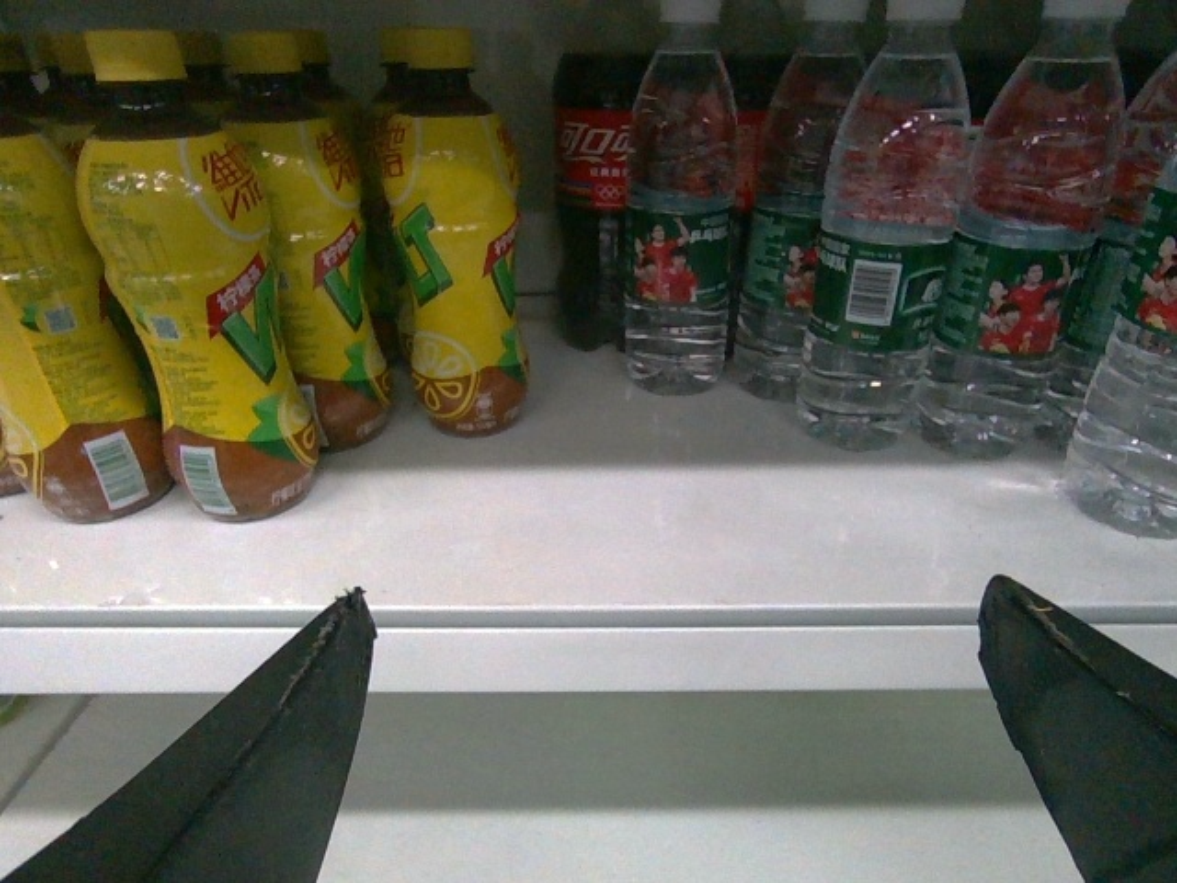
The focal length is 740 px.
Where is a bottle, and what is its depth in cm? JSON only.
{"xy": [902, 146], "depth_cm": 33.1}
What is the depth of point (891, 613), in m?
0.303
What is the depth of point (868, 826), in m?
0.484
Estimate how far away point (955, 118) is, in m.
0.330
